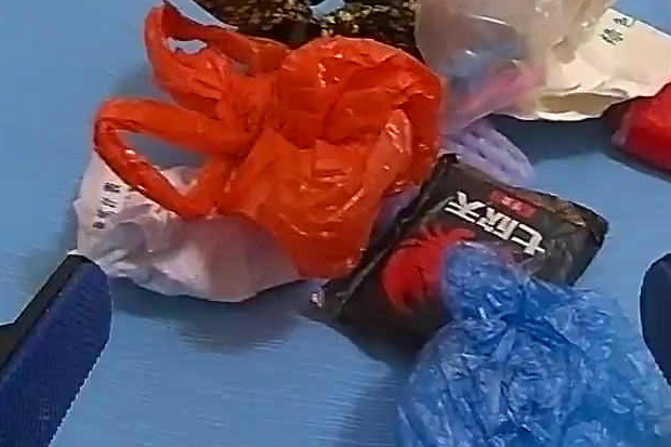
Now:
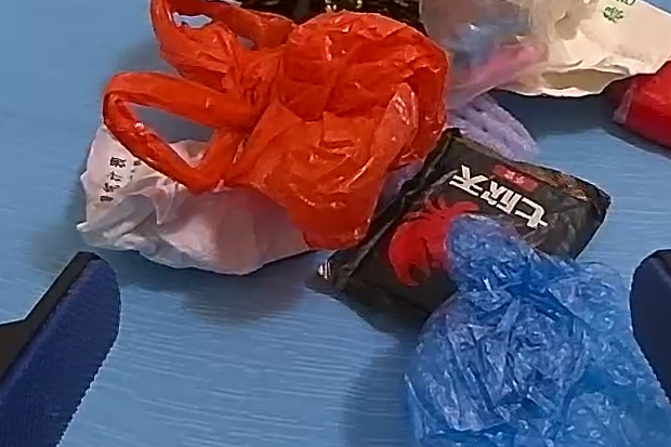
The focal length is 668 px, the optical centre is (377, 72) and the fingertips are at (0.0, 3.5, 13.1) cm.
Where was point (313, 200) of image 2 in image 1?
[305, 230]
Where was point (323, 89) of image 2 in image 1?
[316, 116]
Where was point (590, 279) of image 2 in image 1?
[587, 307]
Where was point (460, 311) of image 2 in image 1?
[454, 340]
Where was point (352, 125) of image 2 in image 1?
[344, 153]
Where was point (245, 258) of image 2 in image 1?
[237, 286]
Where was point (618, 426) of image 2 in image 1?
out of view
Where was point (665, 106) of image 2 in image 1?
[663, 129]
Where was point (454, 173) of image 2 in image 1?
[450, 200]
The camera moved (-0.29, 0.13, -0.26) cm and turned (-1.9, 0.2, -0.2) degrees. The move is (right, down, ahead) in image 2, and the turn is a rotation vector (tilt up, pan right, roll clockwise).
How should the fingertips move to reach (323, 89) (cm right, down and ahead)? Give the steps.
Match in image 1: (316, 116)
Lens distortion: small
Corrected for the turn = (316, 116) rotated by (1.9, -0.2, 0.2) degrees = (314, 94)
Disparity in x = 314 - 323 = -9 px, too small to triangulate
Depth by eye ≈ 20.8 cm
Right of the camera = (x - centre x) · depth / focal length = (323 - 377) · 20.8 / 668 = -1.7 cm
Down from the camera = (y - centre y) · depth / focal length = (89 - 72) · 20.8 / 668 = 0.5 cm
Offset = (right, down, depth) - fingertips = (-1.7, 0.5, 20.8) - (0.0, 3.5, 13.1) = (-1.7, -3.0, 7.7) cm
Between the fingers? no
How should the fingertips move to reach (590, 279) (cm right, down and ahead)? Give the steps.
Match in image 1: (587, 307)
Lens distortion: too large to triangulate
Depth by eye ≈ 19.4 cm
Right of the camera ≈ 6.6 cm
Down from the camera ≈ 6.5 cm
Offset = (right, down, depth) - fingertips = (6.6, 6.5, 19.4) - (0.0, 3.5, 13.1) = (6.6, 3.0, 6.3) cm
Between the fingers? no
